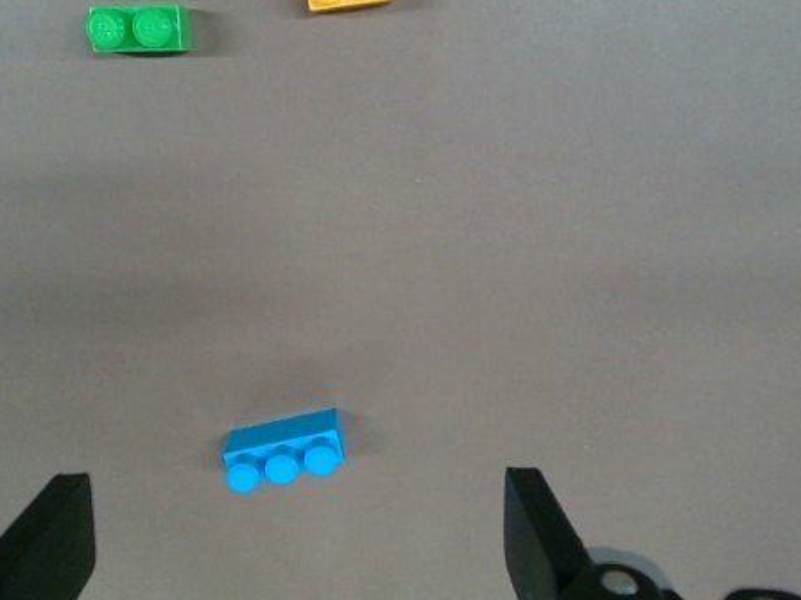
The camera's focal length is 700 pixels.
If the camera were rotated 180 degrees about its viewing axis, would the green brick at (158, 29) appear to the right of the gripper? yes
Counting pixel columns from the left edge, does the green brick at (158, 29) come before the middle column? yes
